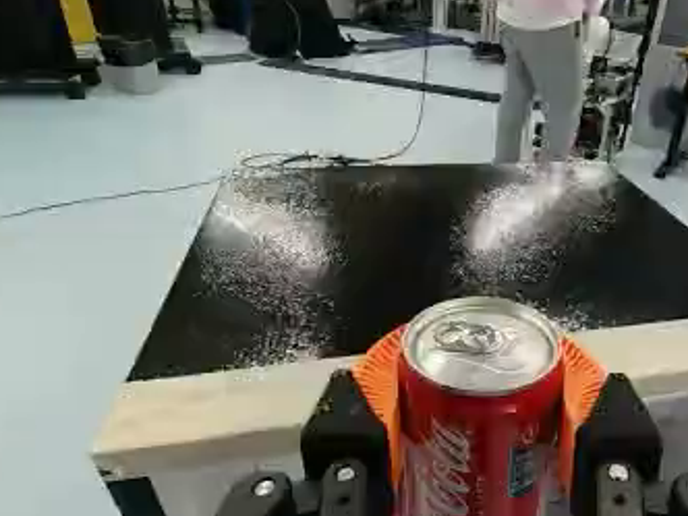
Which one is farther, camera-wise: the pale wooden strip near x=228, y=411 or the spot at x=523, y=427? the pale wooden strip near x=228, y=411
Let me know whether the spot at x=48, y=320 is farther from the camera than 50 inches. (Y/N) Y
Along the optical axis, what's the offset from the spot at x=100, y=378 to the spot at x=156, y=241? 25.7 inches
